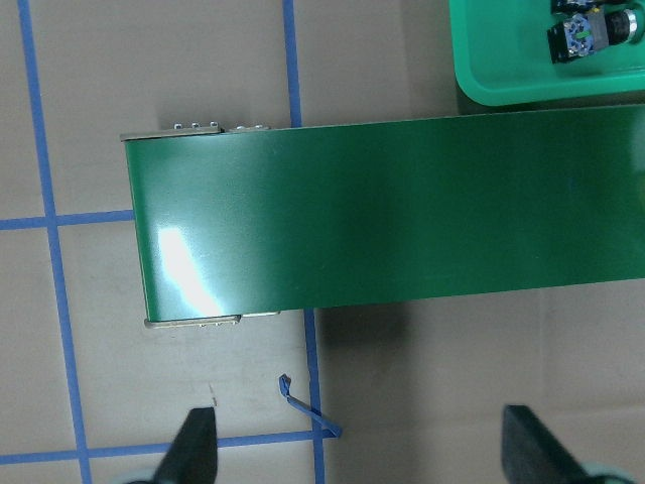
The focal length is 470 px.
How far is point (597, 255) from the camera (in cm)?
39.8
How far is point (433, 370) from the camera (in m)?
0.48
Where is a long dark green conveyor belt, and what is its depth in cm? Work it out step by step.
Location: (384, 212)
Edge pixels: (385, 123), (397, 300)
Apparent span = √((397 − 385)² + (300 − 123)²) = 177 px
True span ≈ 14.6 cm
Depth = focal length × true span ÷ apparent span = 470 × 14.6 ÷ 177 = 38.8 cm
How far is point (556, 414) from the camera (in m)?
0.49
